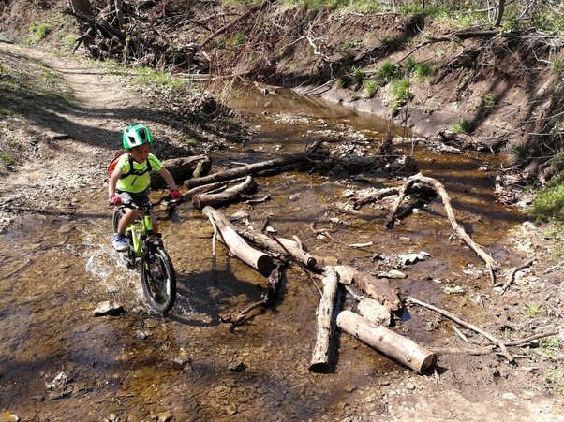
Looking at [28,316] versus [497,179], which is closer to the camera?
[28,316]

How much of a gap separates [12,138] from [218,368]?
8.37 m

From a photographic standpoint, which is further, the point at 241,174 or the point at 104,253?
the point at 241,174

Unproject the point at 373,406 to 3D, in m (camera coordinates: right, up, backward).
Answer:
(0.90, -1.93, -4.90)

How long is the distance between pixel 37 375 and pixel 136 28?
1866cm

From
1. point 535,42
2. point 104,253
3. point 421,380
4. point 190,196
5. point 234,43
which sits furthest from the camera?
point 234,43

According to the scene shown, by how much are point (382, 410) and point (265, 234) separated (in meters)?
3.96

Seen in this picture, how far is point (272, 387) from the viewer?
509 centimetres

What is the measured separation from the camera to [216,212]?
338 inches

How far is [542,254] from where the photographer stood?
7514mm

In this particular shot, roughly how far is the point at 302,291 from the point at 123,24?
698 inches

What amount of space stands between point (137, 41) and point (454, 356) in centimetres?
1866

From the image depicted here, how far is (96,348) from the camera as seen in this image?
18.1 feet

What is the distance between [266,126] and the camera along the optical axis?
15.0 meters

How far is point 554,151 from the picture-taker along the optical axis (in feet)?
34.3

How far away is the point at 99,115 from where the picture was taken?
13.4 metres

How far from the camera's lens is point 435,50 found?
15.6 meters

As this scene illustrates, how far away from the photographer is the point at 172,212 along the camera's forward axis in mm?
9271

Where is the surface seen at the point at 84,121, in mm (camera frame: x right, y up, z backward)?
(-5161, 2349, -12989)

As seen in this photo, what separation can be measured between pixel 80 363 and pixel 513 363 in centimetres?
466

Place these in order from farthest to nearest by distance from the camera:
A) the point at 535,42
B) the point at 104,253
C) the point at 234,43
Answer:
the point at 234,43, the point at 535,42, the point at 104,253

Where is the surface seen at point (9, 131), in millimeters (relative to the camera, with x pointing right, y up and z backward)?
(-6129, 1791, -11129)

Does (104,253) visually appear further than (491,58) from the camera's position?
No
